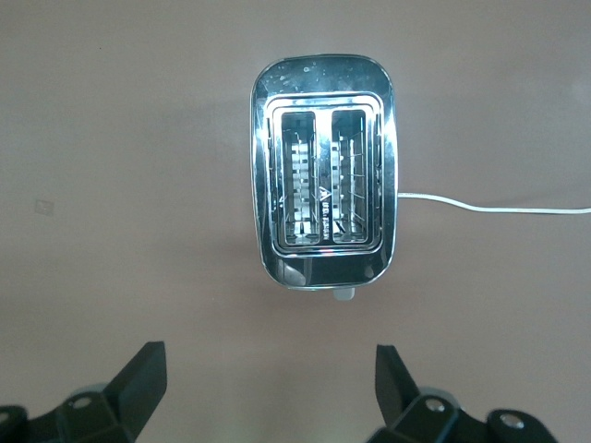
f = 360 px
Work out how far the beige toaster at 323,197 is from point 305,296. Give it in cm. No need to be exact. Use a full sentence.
A straight line from the beige toaster at 323,197 to point 305,296 would be 25 cm long.
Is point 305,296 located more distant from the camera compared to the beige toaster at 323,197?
yes
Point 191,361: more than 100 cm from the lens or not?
no
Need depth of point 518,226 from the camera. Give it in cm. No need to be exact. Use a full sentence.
Point 518,226 sits 57 cm from the camera.
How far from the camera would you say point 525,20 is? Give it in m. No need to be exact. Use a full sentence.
The z-distance from the camera to point 525,20 is 0.53 m.
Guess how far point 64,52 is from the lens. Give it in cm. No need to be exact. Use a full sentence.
The z-distance from the camera to point 64,52 is 53 cm.
